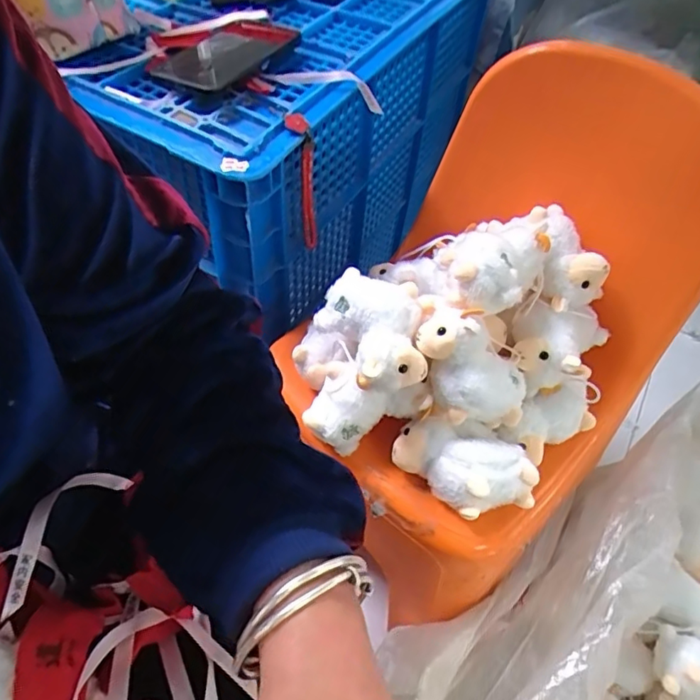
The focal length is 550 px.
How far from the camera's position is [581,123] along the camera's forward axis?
0.664 metres

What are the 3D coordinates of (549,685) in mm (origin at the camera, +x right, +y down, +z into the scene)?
(187, 315, 520)

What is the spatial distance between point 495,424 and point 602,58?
1.090ft

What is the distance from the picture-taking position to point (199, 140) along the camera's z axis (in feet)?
1.583

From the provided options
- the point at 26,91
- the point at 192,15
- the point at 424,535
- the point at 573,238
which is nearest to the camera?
the point at 26,91

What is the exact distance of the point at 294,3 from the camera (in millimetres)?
662

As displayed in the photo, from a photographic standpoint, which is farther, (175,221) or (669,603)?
(669,603)

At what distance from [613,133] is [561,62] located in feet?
0.537

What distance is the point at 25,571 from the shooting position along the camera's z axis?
0.307 metres

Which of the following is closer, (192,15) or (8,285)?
(8,285)

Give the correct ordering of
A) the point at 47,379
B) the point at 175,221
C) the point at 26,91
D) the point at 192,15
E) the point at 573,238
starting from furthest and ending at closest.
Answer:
the point at 192,15, the point at 573,238, the point at 175,221, the point at 47,379, the point at 26,91

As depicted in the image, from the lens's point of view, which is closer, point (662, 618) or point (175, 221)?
point (175, 221)

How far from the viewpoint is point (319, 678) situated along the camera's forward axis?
20.5cm

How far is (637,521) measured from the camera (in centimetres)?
59.4

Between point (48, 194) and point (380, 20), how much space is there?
1.715ft

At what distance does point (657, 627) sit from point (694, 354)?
67.2 centimetres

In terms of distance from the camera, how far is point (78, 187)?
0.846 feet

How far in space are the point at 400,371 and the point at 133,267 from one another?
0.243 metres

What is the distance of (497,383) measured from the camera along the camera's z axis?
490 millimetres

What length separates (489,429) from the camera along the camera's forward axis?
0.534 metres

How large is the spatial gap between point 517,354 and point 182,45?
0.466 meters

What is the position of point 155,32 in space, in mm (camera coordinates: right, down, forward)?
(-205, -336, 585)

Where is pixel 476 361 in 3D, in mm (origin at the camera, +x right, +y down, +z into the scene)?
(107, 9, 471)
